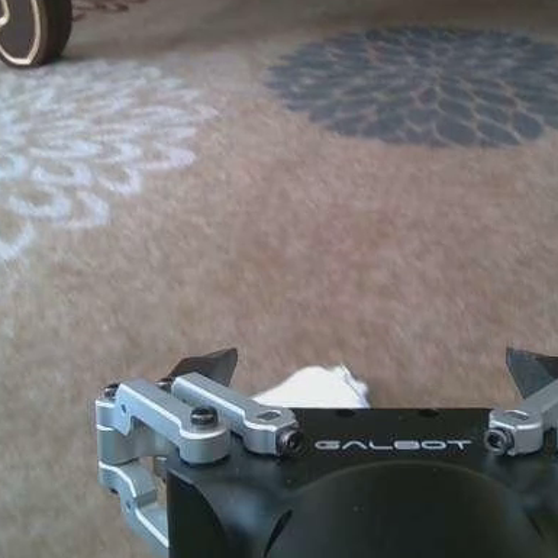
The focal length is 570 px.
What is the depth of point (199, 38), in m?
0.763
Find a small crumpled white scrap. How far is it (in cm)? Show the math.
Location: (312, 384)
Edge pixels: (274, 386), (367, 386)
Span in pixels = 367 - 274 = 93 px
Real span ≈ 4.2 cm
Depth = focal length × real span / span in pixels = 570 × 4.2 / 93 = 25.7 cm
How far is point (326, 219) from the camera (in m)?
0.399
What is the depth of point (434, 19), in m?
0.816
